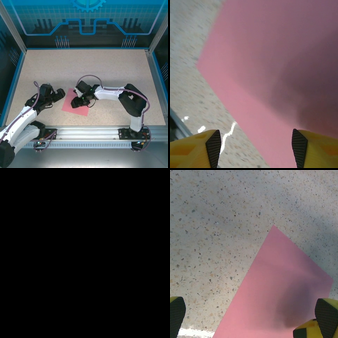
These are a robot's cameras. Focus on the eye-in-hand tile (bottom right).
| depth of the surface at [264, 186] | 216 mm |
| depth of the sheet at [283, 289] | 227 mm |
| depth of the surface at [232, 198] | 188 mm |
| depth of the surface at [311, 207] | 270 mm |
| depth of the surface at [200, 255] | 164 mm |
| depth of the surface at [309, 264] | 261 mm |
